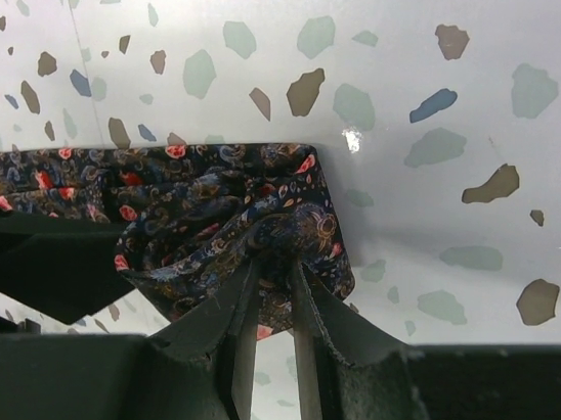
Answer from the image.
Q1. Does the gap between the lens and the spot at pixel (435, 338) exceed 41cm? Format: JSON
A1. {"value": false}

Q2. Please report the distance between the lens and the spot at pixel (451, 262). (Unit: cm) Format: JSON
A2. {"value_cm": 15.2}

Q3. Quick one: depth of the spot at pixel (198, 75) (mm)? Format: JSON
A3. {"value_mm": 172}

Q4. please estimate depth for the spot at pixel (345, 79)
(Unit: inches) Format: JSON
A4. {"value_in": 5.6}

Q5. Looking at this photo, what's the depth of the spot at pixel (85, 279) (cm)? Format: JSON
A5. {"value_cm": 17.4}

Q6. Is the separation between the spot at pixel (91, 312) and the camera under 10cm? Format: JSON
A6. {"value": false}

